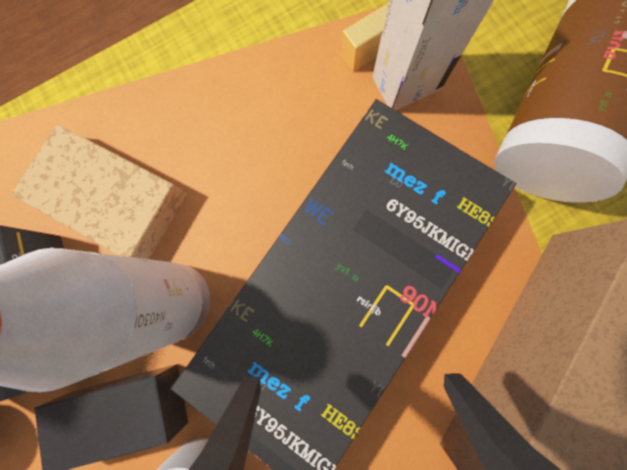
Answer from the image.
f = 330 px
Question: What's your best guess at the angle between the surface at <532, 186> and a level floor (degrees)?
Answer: ~90 deg.

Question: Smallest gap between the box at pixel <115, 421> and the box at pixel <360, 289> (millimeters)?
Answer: ~9 millimeters.

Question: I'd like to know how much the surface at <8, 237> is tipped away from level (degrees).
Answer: ~90 deg.

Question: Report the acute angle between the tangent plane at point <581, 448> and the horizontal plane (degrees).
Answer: ~0 deg.

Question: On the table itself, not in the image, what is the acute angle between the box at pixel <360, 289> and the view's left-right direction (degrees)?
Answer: ~55 deg.

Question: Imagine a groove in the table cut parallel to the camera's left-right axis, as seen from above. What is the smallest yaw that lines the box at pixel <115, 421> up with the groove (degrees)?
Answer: ~15 deg.

